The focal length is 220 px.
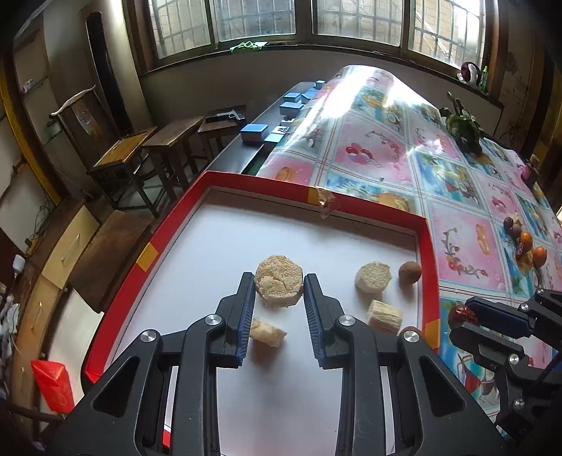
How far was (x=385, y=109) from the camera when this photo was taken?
355mm

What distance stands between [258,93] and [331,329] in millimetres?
1490

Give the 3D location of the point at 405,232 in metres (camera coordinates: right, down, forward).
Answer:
(0.142, 0.004, 0.213)

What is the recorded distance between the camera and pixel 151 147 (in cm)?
103.3

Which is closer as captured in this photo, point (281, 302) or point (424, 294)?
point (281, 302)

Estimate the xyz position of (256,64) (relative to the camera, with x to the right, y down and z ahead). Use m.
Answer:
(-0.138, -1.037, 1.070)

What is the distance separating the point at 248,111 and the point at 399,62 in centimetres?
105.2

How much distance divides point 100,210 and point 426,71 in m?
2.405

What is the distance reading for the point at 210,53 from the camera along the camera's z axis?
3.559 feet

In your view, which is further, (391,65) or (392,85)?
(391,65)

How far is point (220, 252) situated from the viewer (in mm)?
204

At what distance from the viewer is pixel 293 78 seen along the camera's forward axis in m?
1.096

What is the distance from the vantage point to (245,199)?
249mm

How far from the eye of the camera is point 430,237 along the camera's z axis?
0.579 ft

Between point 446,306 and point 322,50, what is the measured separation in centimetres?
134.5

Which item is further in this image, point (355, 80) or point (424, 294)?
point (355, 80)

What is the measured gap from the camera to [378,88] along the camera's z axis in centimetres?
38.6
